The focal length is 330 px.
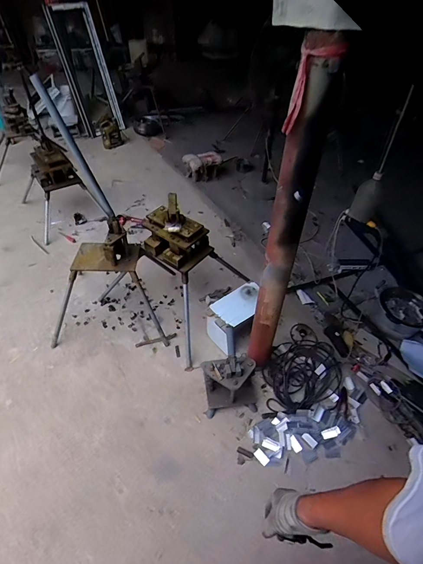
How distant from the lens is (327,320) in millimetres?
1930

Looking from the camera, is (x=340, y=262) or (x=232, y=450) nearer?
(x=232, y=450)

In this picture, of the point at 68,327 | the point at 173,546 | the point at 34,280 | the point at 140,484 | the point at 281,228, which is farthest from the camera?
the point at 34,280

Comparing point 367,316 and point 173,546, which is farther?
point 367,316

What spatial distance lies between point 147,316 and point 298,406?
0.93 meters

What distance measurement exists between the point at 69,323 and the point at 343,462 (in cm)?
152.9

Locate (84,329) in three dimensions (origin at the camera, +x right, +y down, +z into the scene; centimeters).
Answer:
(-70.4, 26.5, 184.4)

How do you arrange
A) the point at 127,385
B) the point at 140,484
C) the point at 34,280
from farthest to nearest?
1. the point at 34,280
2. the point at 127,385
3. the point at 140,484

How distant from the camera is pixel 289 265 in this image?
1.16 meters

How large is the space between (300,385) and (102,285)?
130.5cm

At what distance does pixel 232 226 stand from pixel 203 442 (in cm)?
154.9

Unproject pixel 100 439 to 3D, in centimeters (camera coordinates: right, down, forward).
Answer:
(-48.0, 68.0, 144.2)

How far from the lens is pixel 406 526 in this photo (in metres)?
0.34

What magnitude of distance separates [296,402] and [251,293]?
0.57 metres

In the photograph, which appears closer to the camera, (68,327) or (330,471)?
(330,471)

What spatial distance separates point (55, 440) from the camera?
1435mm

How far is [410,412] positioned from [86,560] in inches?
57.79

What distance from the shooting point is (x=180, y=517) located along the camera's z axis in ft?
4.11

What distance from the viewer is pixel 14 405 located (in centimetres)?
154.1

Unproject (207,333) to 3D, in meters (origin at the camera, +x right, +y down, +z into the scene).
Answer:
(-0.021, 0.286, 1.855)

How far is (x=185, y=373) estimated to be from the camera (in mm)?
1666

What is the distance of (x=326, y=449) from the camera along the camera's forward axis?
143.3cm

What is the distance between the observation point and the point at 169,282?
6.776 feet
